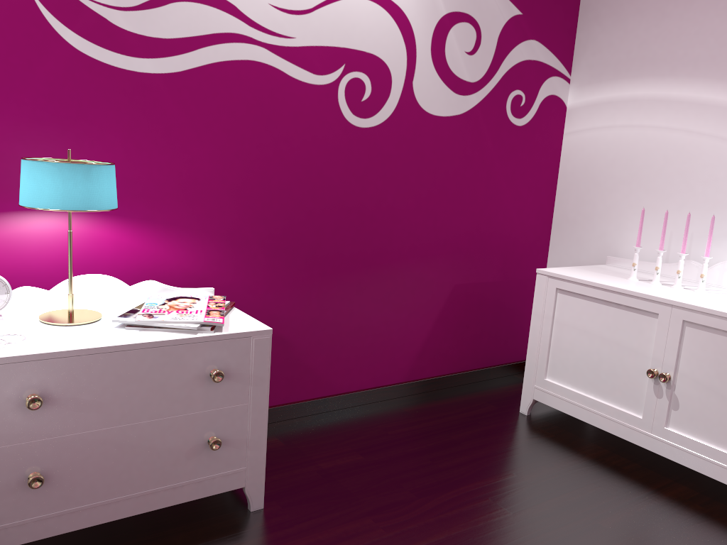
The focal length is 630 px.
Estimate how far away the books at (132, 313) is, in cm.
176.1
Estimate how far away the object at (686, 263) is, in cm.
233.1
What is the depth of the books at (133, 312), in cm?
174.3
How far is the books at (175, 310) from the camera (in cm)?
175.2
